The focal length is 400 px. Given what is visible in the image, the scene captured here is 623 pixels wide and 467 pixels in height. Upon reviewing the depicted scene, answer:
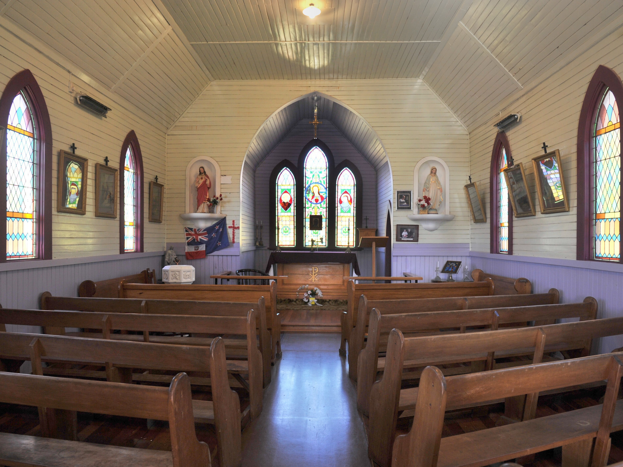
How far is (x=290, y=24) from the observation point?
20.0 ft

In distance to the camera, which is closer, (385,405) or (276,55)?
(385,405)

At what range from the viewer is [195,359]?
6.58ft

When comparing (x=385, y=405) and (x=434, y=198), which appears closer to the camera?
(x=385, y=405)

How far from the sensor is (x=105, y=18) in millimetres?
4820

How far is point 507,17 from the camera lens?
4.91m

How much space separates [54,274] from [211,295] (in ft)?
6.00

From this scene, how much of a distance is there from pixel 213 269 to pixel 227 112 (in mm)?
3201

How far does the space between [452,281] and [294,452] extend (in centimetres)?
405

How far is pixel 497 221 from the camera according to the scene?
676 cm

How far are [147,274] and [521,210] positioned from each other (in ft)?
19.4

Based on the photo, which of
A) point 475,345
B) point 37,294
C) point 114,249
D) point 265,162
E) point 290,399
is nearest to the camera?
point 475,345

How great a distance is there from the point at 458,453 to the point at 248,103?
24.7 ft

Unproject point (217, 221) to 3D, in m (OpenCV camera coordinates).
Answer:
(-1.89, -0.24, 7.88)

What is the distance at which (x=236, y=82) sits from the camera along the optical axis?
804cm

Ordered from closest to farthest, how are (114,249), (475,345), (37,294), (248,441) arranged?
(475,345) < (248,441) < (37,294) < (114,249)

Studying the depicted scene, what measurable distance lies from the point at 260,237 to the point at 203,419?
8.76m

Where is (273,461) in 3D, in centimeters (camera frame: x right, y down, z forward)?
(-24, 146, 254)

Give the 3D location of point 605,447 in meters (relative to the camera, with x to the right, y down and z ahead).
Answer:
(1.39, 1.01, 1.89)

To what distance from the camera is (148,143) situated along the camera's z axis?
724cm

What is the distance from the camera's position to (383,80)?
26.2 ft

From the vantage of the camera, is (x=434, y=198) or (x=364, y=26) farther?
(x=434, y=198)

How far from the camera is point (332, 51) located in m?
6.94
